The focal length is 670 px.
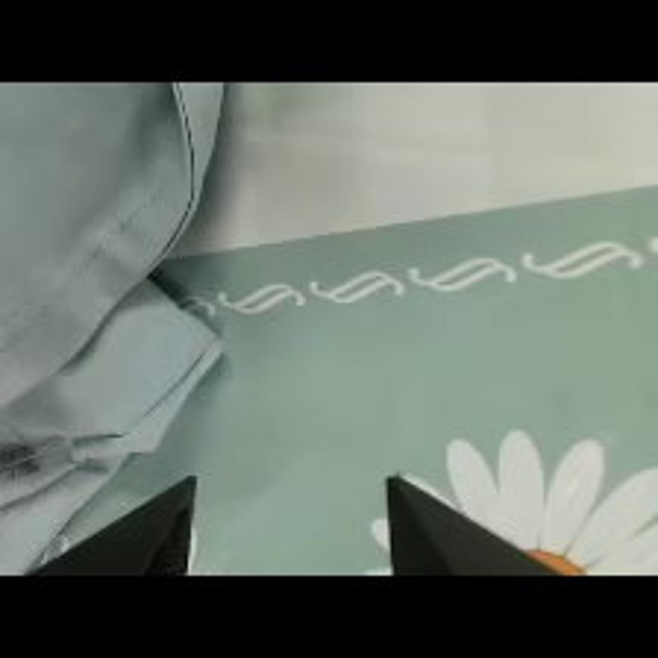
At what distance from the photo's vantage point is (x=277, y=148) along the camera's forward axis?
228 millimetres

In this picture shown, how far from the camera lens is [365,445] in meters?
0.240

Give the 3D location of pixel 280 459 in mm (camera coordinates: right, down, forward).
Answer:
(-2, 35, 252)

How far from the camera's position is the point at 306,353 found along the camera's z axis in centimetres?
24.0

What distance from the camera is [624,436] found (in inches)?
8.28

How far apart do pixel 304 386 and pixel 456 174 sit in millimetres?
88

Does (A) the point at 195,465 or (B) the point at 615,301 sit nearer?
(B) the point at 615,301

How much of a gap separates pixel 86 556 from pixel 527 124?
0.561 feet

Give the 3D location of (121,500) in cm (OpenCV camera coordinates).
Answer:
(-6.8, 5.6, 28.0)

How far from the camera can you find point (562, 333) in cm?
21.0

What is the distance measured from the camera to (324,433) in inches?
9.60

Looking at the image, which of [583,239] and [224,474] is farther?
[224,474]

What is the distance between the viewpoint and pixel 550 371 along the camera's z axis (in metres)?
0.214

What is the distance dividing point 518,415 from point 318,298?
77 mm

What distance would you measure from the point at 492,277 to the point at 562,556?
96mm

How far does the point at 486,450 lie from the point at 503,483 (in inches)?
0.49

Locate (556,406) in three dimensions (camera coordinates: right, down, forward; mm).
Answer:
(86, 13, 215)

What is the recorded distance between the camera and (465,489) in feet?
0.756

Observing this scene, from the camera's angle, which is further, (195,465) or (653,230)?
(195,465)

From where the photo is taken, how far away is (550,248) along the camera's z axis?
20.7 cm

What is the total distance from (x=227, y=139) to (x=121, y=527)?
140 mm
